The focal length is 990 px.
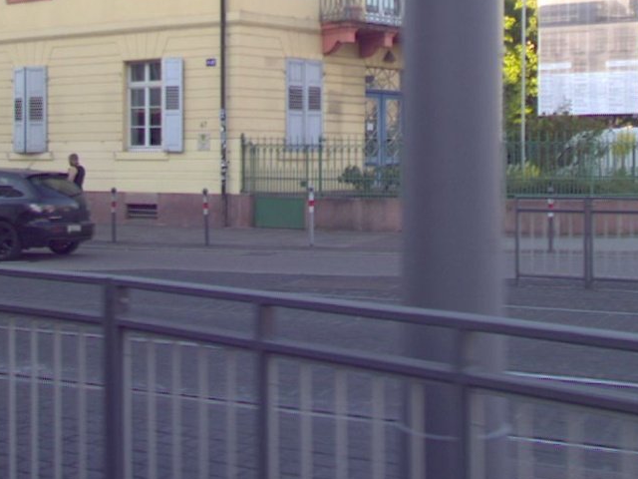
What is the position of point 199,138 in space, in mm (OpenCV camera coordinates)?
(-2606, -2138, 21468)

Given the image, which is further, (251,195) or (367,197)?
(251,195)

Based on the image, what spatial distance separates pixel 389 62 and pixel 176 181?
6.12 metres

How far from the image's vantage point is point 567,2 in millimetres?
48724

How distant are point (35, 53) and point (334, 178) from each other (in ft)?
25.8

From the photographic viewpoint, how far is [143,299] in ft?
33.4

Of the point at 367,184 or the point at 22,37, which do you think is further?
the point at 22,37

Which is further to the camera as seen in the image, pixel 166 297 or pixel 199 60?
pixel 199 60

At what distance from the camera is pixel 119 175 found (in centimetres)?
2265

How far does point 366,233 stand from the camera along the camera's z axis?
19.6m

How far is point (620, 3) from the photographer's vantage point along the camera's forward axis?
4756cm

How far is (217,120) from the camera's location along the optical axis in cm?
2121

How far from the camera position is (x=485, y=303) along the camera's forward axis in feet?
32.6

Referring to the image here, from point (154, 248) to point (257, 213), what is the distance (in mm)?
3754

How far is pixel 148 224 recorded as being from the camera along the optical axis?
22.3 metres

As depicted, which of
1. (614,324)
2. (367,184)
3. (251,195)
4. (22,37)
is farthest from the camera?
(22,37)

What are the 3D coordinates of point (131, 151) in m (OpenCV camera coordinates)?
(-4.33, -1.97, 22.68)

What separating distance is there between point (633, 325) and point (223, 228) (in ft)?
44.8

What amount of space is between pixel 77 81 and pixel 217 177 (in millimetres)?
4564

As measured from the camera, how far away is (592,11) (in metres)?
48.2

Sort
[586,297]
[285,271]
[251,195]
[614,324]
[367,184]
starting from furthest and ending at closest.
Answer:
[251,195] → [367,184] → [285,271] → [586,297] → [614,324]

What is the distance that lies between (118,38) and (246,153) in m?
4.29

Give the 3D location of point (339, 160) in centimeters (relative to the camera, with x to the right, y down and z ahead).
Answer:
(46, -180, 2310)
